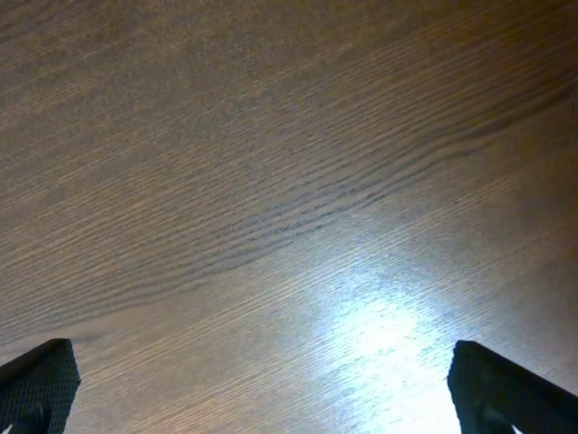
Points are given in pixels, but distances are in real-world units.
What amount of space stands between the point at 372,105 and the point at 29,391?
0.22 metres

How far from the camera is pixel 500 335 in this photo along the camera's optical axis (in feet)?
1.00

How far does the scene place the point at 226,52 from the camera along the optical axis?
217 mm

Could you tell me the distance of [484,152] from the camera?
26.5 cm

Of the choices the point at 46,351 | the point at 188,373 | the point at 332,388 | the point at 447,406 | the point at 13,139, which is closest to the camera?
the point at 46,351

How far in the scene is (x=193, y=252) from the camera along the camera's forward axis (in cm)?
23.9

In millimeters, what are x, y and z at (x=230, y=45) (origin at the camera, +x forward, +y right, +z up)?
(216, -33, 96)

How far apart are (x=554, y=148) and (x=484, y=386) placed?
9.85 inches

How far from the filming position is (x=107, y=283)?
23.2cm

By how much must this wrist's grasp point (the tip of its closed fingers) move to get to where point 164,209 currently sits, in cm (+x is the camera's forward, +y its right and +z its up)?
(13.4, -6.7, 3.9)

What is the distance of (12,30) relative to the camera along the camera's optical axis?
0.19 metres

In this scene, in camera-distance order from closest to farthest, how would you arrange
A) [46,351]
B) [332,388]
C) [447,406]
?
[46,351], [332,388], [447,406]

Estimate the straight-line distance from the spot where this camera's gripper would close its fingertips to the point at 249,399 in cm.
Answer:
20.0

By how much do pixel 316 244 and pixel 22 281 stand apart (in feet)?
0.59

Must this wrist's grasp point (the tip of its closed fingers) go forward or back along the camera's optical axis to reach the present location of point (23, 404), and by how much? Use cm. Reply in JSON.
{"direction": "back", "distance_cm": 2.3}

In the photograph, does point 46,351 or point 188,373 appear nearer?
point 46,351

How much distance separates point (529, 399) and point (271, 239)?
18.5 centimetres

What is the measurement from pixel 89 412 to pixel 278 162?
0.678 ft

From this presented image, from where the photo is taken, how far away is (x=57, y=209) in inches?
8.48

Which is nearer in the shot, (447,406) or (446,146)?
(446,146)

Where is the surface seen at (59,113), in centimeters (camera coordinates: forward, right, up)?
(20.4, -12.6, 5.7)

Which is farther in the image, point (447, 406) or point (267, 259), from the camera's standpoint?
point (447, 406)

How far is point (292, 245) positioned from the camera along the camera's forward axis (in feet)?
0.82

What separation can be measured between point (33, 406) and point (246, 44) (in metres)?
0.20

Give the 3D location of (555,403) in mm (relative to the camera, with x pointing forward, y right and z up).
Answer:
(67, 43, -30)

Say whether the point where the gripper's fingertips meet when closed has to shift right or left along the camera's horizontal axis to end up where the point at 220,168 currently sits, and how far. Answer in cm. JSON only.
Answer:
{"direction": "left", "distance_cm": 3.3}

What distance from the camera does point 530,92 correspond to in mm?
263
